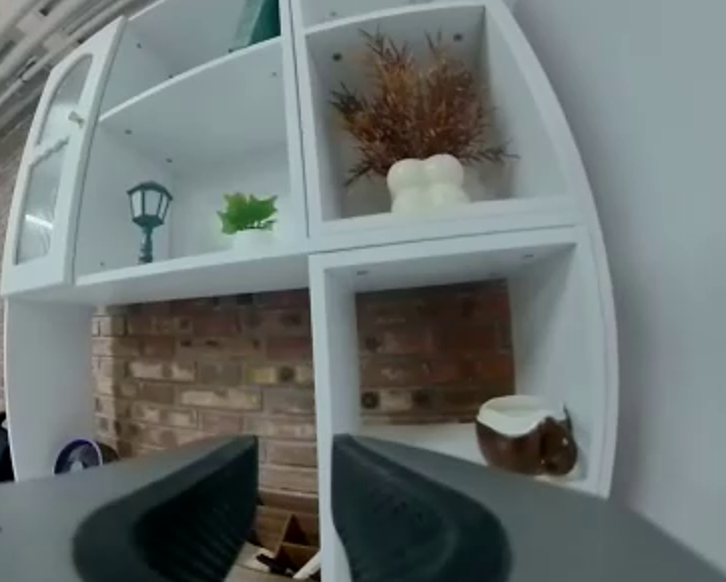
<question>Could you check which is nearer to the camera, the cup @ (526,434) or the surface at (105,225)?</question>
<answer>The cup @ (526,434) sits closer.</answer>
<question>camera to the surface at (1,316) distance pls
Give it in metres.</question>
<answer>Roughly 0.733 metres from the viewpoint.</answer>
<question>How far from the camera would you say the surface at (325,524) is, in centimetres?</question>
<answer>27.8 centimetres, roughly.</answer>
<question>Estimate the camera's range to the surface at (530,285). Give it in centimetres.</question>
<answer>Approximately 41.7 centimetres.</answer>
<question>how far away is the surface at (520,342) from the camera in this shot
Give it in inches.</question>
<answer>Depth: 18.4 inches.</answer>
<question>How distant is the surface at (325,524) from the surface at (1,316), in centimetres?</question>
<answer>It's about 160.9 centimetres.</answer>
